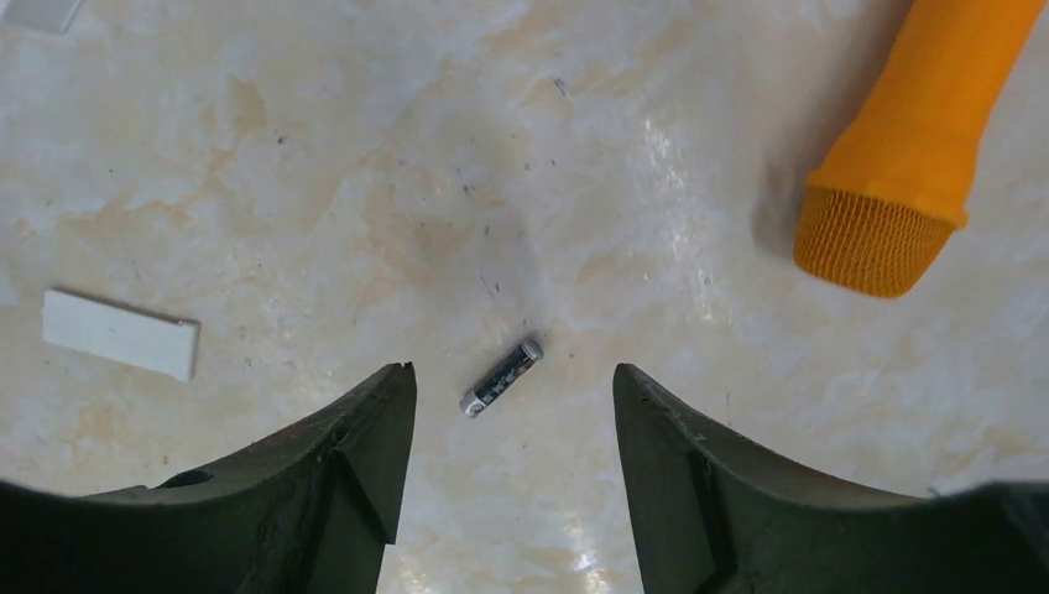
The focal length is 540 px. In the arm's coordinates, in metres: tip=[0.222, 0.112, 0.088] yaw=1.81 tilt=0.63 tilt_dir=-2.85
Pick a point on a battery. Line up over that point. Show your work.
Battery: at (518, 361)
Spot straight below the gripper: (521, 307)
Error right in the image ≈ -0.001 m
Error up in the image ≈ -0.022 m
Image right, in the arm's axes = (cos(yaw), sin(yaw)) = (cos(1.81), sin(1.81)) = (-0.237, 0.972)
Image up, in the arm's axes = (-sin(yaw), cos(yaw)) = (-0.972, -0.237)
Move = error right × image right + error up × image up = -0.001 × (-0.237, 0.972) + (-0.022) × (-0.972, -0.237) = (0.022, 0.004) m
Goal = tip + move = (0.222, 0.112) + (0.022, 0.004) = (0.244, 0.116) m
Distance to move = √(0.022² + 0.004²) = 0.022 m
Lined up already (within 0.02 m)? 0.022 ≥ 0.02, so no
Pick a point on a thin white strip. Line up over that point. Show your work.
Thin white strip: at (89, 327)
Spot straight below the gripper: (521, 307)
Error right in the image ≈ -0.184 m
Error up in the image ≈ -0.011 m
Image right, in the arm's axes = (cos(yaw), sin(yaw)) = (cos(1.81), sin(1.81)) = (-0.237, 0.972)
Image up, in the arm's axes = (-sin(yaw), cos(yaw)) = (-0.972, -0.237)
Move = error right × image right + error up × image up = -0.184 × (-0.237, 0.972) + (-0.011) × (-0.972, -0.237) = (0.054, -0.176) m
Goal = tip + move = (0.222, 0.112) + (0.054, -0.176) = (0.276, -0.064) m
Distance to move = √(0.054² + (-0.176)²) = 0.184 m
Lined up already (within 0.02 m)? 0.184 ≥ 0.02, so no
